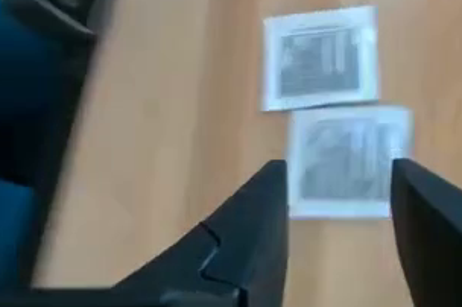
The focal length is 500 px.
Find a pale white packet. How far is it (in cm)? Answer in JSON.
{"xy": [347, 140], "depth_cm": 22.9}
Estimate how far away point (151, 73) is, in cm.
27.2
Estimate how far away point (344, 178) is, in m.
0.222
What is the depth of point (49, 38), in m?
0.268
